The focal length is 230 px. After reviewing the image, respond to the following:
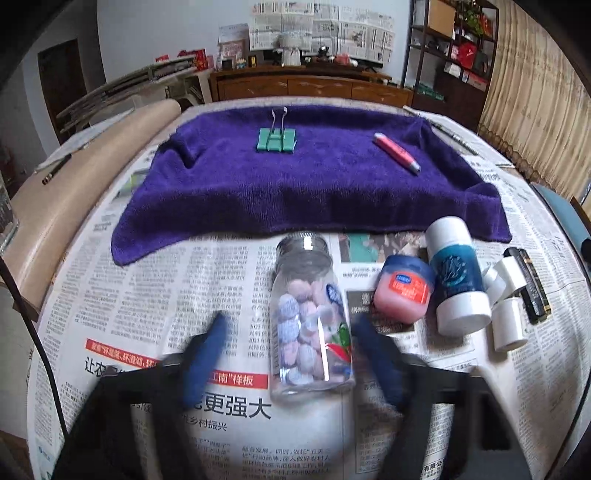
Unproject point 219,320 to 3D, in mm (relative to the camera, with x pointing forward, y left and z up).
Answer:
(108, 36, -32)

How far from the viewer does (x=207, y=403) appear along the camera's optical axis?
9.3cm

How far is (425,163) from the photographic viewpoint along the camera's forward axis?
0.763ft

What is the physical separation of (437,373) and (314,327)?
2.17 inches

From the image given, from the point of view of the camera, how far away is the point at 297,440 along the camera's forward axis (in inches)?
3.27

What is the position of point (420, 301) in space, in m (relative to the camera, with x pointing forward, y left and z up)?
(0.109, -0.070, -0.024)

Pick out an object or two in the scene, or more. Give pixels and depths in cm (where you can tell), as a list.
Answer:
- pink jelly tub (405, 290): 11.2 cm
- beige roll (74, 207)
- purple towel (296, 185): 13.9 cm
- pink highlighter (397, 152): 22.2 cm
- green binder clip (277, 139): 22.7 cm
- glass (6, 222)

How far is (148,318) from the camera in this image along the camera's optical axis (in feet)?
0.394

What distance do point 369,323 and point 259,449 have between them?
0.084 meters

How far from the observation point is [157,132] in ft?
1.066

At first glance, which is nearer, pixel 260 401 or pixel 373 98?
pixel 260 401

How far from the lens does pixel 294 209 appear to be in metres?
0.147

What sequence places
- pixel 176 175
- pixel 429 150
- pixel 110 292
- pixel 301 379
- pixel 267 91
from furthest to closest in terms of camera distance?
pixel 267 91 → pixel 429 150 → pixel 176 175 → pixel 110 292 → pixel 301 379

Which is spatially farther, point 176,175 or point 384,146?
point 384,146

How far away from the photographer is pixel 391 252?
0.151 m

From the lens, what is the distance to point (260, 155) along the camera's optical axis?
0.226m

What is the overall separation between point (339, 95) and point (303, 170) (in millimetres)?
1943

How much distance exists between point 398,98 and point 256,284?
7.402 ft
